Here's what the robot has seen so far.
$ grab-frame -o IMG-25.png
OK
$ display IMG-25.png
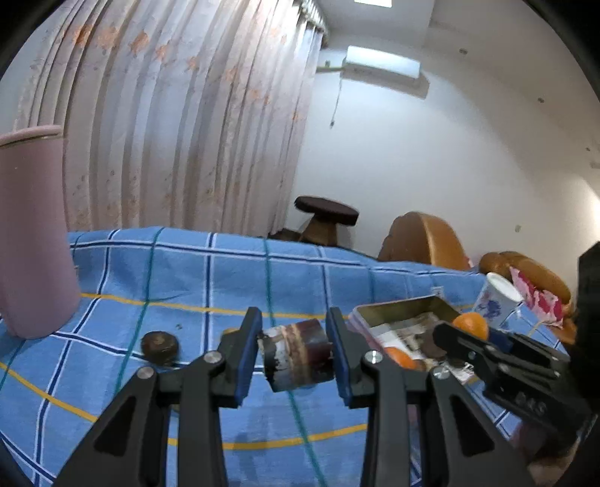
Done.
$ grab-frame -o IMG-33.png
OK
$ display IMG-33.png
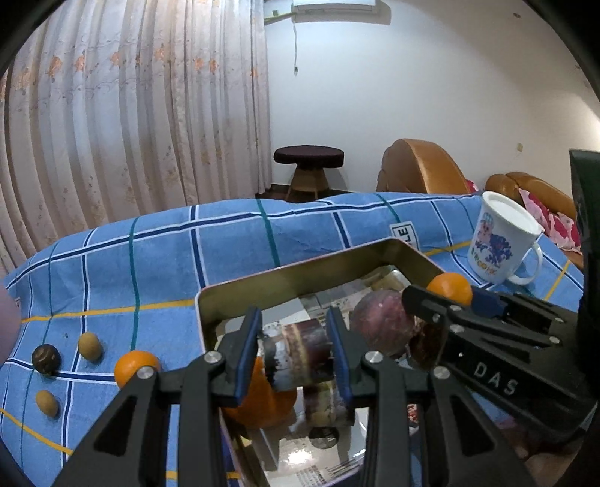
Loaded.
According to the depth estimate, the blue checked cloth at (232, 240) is 0.22 m from the camera.
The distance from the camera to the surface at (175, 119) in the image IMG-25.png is 0.83 m.
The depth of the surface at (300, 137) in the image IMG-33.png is 2.18 m.
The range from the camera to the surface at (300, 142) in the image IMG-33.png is 2.21 m.
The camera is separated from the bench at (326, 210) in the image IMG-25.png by 1.94 m.
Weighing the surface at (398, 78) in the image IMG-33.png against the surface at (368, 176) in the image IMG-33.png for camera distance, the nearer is the surface at (398, 78) in the image IMG-33.png.
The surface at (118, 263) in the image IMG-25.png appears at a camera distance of 0.24 m.
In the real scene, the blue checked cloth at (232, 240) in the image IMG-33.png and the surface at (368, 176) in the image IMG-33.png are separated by 2.36 m, point to point.
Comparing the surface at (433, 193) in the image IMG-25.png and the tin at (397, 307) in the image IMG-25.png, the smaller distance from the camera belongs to the tin at (397, 307) in the image IMG-25.png.
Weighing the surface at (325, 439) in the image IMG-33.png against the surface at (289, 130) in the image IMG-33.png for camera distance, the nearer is the surface at (325, 439) in the image IMG-33.png.
